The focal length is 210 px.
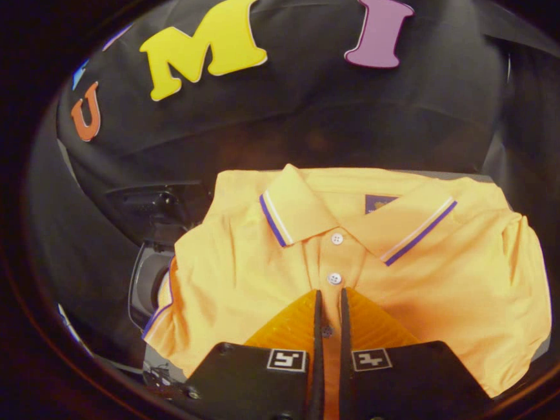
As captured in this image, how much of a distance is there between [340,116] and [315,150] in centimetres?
14.0

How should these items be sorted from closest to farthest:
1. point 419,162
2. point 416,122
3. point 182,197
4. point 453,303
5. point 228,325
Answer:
point 453,303 < point 228,325 < point 182,197 < point 416,122 < point 419,162

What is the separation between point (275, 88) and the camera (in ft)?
1.394

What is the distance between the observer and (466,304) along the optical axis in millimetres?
88

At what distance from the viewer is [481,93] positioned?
242 mm

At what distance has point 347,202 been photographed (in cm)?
17.8

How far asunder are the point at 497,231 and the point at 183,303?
0.960ft

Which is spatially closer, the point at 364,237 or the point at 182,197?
the point at 364,237

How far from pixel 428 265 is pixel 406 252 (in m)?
0.021

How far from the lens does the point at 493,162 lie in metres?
0.328

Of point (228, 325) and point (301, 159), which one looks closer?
point (228, 325)

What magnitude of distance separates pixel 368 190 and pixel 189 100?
550 millimetres

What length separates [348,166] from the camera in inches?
24.00

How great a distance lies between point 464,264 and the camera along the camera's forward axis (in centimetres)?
10.4

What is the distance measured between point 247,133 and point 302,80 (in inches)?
8.81

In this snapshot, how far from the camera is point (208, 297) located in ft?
0.499

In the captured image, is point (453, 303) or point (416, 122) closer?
point (453, 303)

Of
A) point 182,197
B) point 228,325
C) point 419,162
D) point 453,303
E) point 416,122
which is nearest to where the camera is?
point 453,303

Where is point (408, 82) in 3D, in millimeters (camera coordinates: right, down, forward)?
(279, -366, 337)

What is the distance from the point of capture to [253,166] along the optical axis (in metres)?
0.654

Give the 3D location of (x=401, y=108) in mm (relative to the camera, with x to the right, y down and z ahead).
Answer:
(291, -309, 405)

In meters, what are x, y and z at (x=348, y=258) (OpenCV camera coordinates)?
(0.049, 0.041, 0.143)

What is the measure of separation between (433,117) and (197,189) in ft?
1.891
